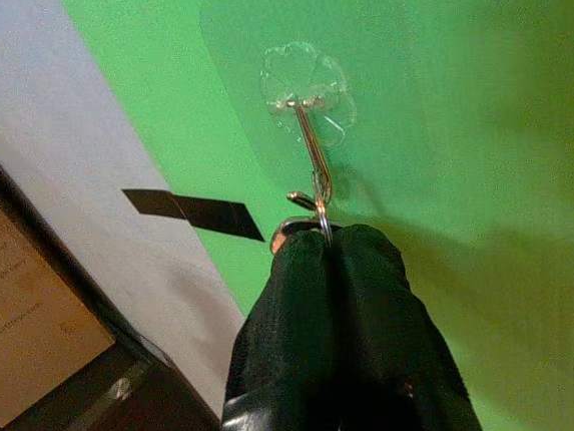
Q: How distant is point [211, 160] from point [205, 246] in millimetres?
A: 63 millimetres.
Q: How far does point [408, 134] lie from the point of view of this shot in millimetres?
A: 82 millimetres.
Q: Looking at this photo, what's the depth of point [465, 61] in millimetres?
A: 65 millimetres.
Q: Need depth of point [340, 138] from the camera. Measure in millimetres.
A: 94 millimetres.
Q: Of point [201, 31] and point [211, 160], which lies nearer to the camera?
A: Point [201, 31].
